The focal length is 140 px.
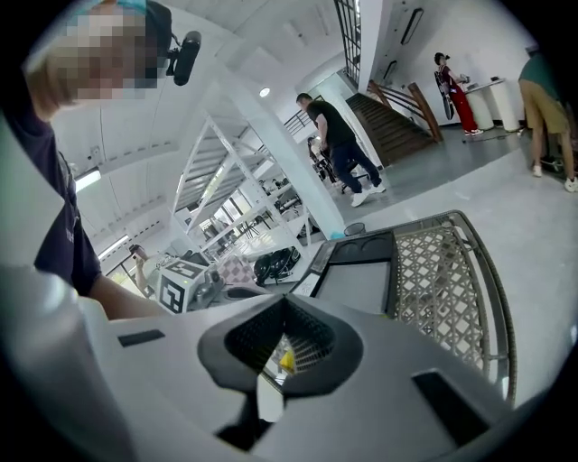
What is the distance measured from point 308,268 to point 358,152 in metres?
1.591

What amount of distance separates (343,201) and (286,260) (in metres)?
1.407

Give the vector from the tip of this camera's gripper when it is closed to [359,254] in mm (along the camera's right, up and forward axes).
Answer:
(214, -23, 261)

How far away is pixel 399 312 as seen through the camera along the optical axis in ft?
0.775

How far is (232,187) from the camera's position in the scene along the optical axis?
175.6cm

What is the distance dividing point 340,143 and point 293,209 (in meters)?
1.077

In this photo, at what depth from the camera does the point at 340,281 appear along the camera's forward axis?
0.351 m

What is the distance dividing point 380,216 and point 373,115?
3.943 metres

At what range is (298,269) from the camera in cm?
152.8

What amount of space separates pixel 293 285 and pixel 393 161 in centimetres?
303.5

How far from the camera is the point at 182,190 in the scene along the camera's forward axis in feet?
5.156

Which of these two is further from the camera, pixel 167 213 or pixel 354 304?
pixel 167 213

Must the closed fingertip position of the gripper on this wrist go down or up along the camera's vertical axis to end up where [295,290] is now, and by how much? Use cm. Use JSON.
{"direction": "down", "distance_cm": 18.5}

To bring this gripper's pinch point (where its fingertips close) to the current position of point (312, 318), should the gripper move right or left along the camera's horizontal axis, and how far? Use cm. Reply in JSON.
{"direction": "right", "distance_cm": 2.2}

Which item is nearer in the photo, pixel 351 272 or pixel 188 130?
pixel 351 272

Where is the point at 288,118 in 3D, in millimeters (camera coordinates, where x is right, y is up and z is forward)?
(-4, 5348, 5556)

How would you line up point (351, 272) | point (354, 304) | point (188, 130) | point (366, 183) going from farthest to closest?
point (366, 183), point (188, 130), point (351, 272), point (354, 304)

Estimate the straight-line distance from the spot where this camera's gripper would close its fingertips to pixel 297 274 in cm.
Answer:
142.6

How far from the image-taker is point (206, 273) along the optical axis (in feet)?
0.701

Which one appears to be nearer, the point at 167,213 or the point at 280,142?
the point at 280,142

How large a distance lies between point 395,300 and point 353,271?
0.131 meters

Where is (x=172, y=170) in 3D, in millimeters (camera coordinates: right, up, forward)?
(-2406, 1227, 2207)

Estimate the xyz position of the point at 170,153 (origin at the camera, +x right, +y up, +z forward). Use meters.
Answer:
(-2.018, 1.283, 1.714)

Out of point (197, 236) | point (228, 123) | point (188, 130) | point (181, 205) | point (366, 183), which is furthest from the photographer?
point (197, 236)

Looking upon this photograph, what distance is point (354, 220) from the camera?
4.872 ft

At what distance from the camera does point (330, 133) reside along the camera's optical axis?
4.340 ft

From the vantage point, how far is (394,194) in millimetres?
1350
